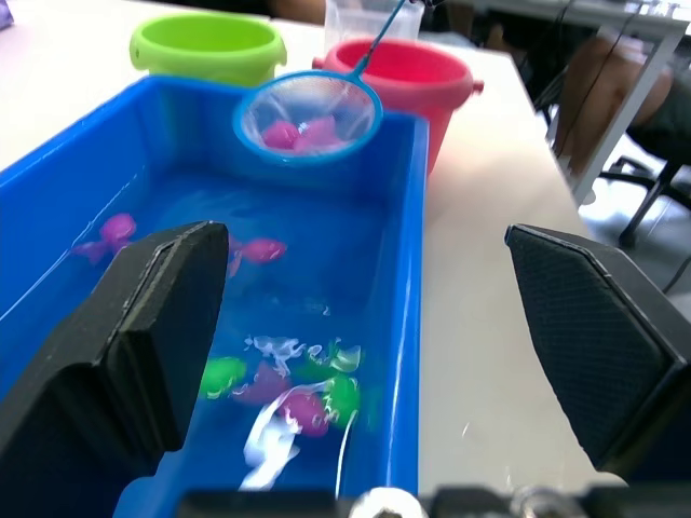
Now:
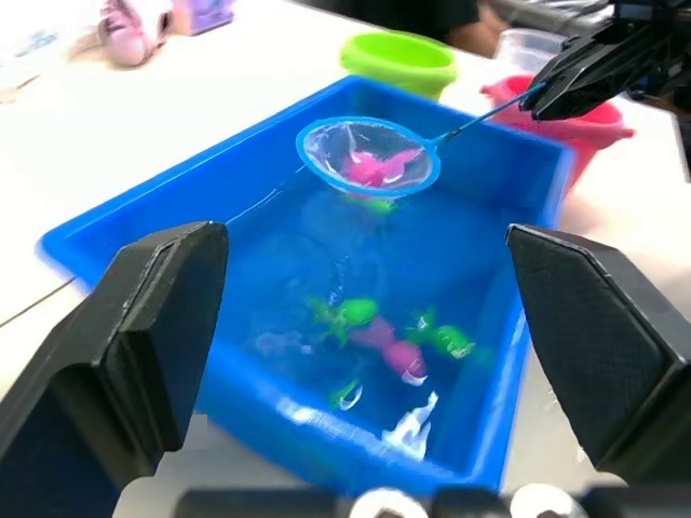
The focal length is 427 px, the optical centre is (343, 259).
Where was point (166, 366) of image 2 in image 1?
on the gripper
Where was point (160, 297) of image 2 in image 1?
on the gripper
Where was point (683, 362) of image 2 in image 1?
on the gripper
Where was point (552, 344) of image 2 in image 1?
on the gripper
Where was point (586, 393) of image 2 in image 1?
on the gripper
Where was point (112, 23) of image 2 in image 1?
out of view
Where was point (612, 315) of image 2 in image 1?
on the gripper
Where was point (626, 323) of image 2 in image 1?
on the gripper
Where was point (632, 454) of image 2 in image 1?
on the gripper
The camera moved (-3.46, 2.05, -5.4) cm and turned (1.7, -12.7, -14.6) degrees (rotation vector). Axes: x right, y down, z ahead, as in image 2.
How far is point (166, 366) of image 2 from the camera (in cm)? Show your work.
Match in image 1: it moves with the camera, so can't triangulate
Depth ≈ 6.3 cm
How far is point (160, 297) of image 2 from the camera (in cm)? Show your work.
Match in image 1: it moves with the camera, so can't triangulate
Depth ≈ 6.2 cm
